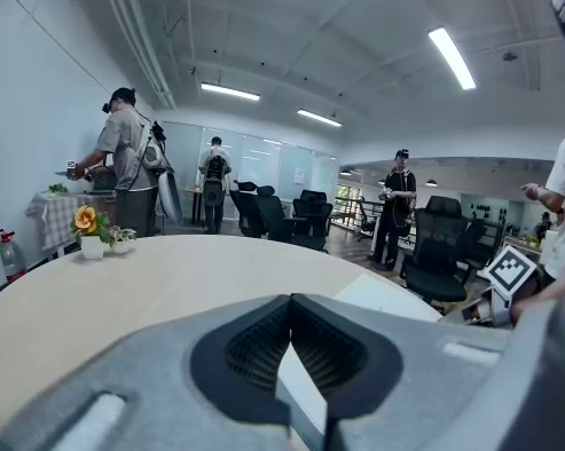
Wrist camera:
> Nearer to camera: the point at [375, 124], or the point at [425, 224]?
The point at [425, 224]
> Of the two, the point at [266, 62] and the point at [426, 232], which is closest to the camera?
The point at [426, 232]
> For this image, determine the depth of the point at [417, 299]. No need to be exact.
~0.4 meters
